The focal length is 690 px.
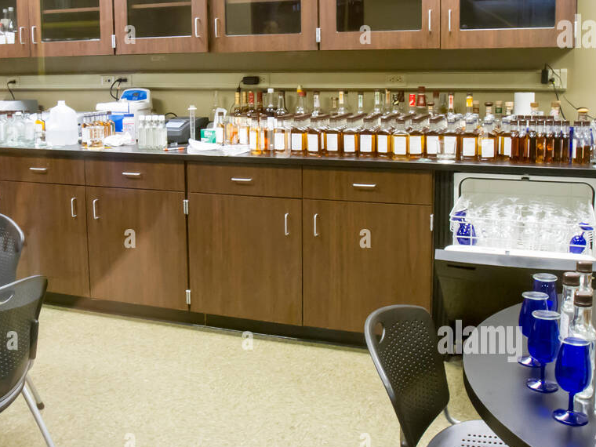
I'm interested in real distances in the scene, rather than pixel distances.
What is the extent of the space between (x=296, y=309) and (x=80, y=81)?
2.18 m

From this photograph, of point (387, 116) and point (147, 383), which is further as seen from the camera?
point (387, 116)

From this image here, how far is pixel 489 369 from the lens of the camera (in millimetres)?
1489

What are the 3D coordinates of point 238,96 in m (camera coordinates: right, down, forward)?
(-0.34, -0.73, 3.88)

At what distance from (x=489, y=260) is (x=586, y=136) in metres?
0.97

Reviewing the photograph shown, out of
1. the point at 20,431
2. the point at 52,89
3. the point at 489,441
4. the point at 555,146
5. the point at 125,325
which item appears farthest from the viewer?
the point at 52,89

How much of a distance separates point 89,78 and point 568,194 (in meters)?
2.94

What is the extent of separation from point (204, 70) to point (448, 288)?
217 cm

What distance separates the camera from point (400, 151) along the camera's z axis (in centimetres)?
330

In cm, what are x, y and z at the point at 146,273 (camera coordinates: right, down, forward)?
(-80, 26, 362)

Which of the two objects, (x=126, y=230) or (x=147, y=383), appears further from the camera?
(x=126, y=230)

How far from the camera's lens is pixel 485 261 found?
247 cm

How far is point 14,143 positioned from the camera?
3.99m

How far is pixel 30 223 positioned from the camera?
3856 mm

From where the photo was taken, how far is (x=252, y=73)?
395 cm

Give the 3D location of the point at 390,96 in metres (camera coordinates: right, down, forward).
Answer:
(0.50, -0.69, 3.73)

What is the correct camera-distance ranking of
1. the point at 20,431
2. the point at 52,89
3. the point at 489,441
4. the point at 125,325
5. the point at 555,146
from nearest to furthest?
the point at 489,441, the point at 20,431, the point at 555,146, the point at 125,325, the point at 52,89

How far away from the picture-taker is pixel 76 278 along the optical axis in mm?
3779

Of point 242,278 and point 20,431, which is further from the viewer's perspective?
point 242,278

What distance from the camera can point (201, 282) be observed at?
3.53 m

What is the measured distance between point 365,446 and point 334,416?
24 cm

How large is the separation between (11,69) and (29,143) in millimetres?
853

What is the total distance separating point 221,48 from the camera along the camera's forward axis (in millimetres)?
3639
